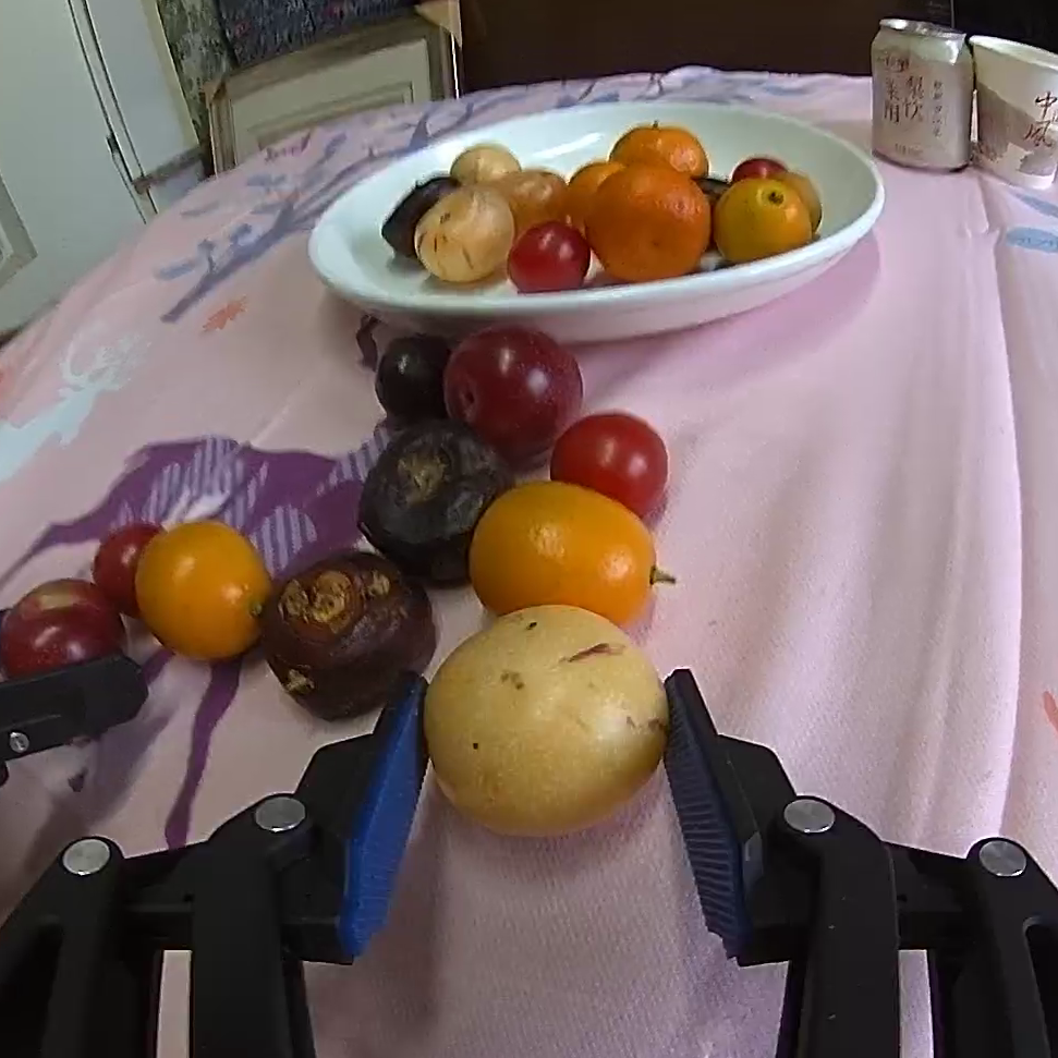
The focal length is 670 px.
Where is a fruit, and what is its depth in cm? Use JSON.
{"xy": [546, 721], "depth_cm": 10.0}
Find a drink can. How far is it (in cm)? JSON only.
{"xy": [922, 68], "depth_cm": 27.1}
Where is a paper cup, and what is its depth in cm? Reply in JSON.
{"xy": [1024, 87], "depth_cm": 24.2}
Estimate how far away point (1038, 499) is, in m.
0.149
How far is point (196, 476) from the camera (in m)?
0.228
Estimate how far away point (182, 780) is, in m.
0.143
